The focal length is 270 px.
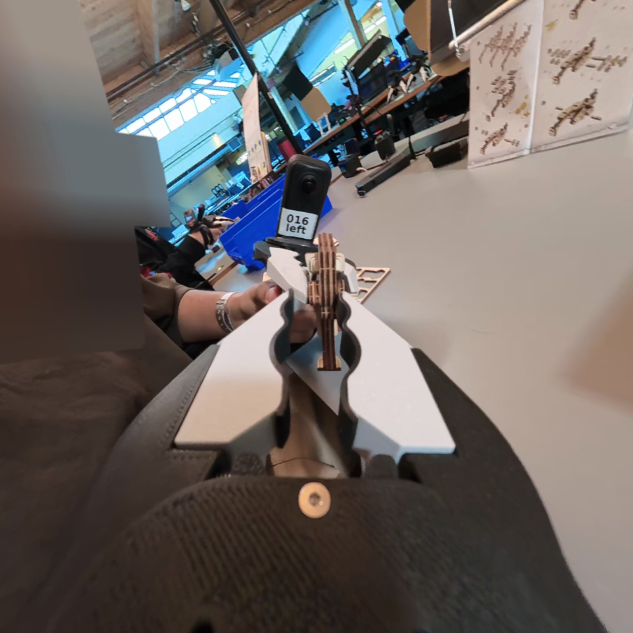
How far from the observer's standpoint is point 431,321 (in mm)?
243

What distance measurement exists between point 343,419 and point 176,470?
4.2cm

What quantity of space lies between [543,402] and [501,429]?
28 millimetres

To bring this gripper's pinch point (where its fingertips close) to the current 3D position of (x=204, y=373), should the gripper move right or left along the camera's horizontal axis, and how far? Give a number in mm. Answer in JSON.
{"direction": "left", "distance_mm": 35}

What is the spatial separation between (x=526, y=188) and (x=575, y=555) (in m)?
0.347

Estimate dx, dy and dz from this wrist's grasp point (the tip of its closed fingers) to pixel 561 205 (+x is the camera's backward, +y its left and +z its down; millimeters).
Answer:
(-105, -238, -93)

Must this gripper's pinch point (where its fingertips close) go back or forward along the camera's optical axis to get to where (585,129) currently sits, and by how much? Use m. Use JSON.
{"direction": "forward", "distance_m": 0.155}

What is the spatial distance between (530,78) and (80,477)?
60.2 cm

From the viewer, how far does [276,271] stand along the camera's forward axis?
198mm

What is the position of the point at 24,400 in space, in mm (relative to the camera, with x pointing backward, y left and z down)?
(-168, 185, 53)

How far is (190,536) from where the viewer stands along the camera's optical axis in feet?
0.148

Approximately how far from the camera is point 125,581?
4.1 centimetres

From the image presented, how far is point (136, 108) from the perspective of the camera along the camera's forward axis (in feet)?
16.045

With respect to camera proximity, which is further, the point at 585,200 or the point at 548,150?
the point at 548,150

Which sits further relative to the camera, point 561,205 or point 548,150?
point 548,150

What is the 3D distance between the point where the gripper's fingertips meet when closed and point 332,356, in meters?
0.041

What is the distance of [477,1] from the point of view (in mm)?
366

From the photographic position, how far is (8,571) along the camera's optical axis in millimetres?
123

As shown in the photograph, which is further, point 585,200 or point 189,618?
point 585,200

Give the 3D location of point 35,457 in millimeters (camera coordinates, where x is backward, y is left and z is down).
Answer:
(-154, 164, 82)

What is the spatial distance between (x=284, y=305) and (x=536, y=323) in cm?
18.5

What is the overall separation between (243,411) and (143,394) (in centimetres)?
23.5

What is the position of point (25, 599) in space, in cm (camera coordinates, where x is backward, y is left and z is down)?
(-12.2, 13.3, 13.0)

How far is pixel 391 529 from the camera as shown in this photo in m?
0.046

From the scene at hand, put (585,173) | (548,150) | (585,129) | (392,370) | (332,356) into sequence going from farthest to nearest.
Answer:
(548,150), (585,129), (585,173), (332,356), (392,370)

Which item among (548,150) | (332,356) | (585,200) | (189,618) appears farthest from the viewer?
(548,150)

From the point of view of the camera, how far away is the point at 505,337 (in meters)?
0.193
